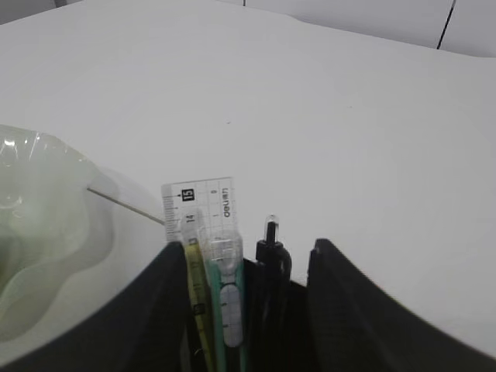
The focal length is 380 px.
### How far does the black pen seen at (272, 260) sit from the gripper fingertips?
~0.048 meters

